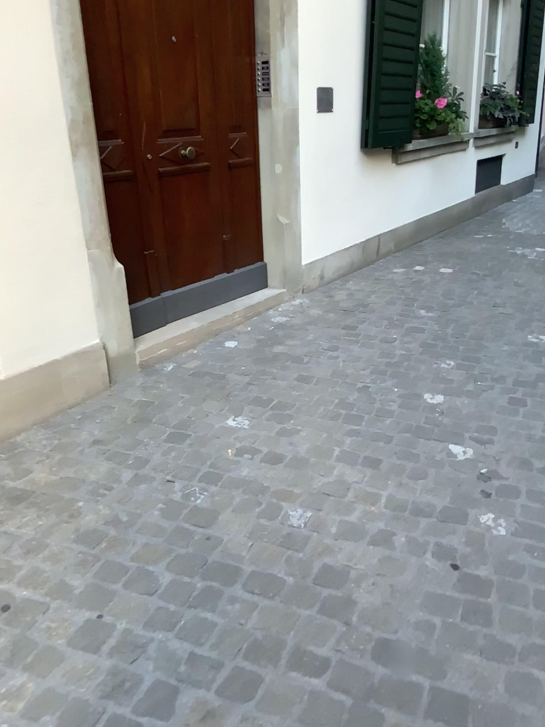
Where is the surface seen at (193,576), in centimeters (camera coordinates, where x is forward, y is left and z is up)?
(189, 23, -61)

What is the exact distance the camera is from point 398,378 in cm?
317

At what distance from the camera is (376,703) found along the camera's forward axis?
1489 millimetres

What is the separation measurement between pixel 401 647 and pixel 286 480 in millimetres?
814

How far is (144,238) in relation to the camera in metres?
3.43

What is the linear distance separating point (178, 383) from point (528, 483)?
5.23 ft

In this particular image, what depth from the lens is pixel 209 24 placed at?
11.6ft

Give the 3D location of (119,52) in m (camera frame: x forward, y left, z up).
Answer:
(3.08, 0.71, 1.45)

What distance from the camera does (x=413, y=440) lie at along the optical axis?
8.61 feet

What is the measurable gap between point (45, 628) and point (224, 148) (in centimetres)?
288

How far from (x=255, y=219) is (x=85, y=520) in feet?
8.37

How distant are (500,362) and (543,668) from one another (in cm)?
198

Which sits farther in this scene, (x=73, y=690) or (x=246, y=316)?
(x=246, y=316)

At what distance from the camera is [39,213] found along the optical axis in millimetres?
2635

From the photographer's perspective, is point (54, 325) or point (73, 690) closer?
point (73, 690)

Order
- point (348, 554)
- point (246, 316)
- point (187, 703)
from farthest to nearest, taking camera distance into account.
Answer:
1. point (246, 316)
2. point (348, 554)
3. point (187, 703)

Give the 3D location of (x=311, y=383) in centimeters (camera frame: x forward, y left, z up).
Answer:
(310, -18, -10)

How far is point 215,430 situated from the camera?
2.68m

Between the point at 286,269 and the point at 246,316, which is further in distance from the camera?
the point at 286,269

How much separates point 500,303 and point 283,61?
200 cm

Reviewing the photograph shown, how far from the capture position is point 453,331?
3.75 meters

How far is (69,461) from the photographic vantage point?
248cm

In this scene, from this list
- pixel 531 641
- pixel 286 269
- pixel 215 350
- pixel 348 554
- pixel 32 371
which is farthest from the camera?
pixel 286 269
